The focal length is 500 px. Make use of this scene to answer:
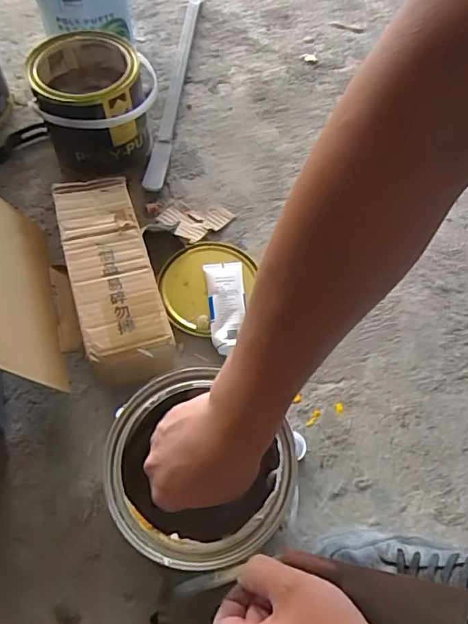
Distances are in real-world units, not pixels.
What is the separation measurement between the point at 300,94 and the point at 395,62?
2.458 ft

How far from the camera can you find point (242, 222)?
0.74 meters

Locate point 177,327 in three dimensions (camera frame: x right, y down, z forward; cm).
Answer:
(-7.2, 1.8, 64.4)

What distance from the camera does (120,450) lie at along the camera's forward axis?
42.6 centimetres

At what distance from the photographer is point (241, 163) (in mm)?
816

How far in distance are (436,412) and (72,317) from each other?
461mm

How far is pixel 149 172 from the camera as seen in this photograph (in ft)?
2.58

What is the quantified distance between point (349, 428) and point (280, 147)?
1.609 ft

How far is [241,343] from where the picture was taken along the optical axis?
13.63 inches

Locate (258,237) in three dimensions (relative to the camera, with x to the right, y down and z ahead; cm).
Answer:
(3.8, -11.4, 73.5)

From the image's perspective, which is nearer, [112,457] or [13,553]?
[112,457]

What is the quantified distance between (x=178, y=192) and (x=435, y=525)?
0.57 metres

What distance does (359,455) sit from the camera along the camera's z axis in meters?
0.58

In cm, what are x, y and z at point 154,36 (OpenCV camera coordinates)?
(-16.2, -57.0, 99.6)

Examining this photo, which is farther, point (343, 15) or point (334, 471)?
point (343, 15)

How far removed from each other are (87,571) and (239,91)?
80.3cm

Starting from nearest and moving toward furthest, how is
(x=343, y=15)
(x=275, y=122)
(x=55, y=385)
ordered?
(x=55, y=385) < (x=275, y=122) < (x=343, y=15)

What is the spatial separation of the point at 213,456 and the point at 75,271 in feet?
0.99

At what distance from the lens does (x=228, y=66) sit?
0.95 meters

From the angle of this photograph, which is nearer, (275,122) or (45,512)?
(45,512)

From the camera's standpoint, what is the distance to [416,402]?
24.23 inches

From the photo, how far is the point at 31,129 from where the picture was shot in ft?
2.65

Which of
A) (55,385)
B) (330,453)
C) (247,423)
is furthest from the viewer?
(330,453)
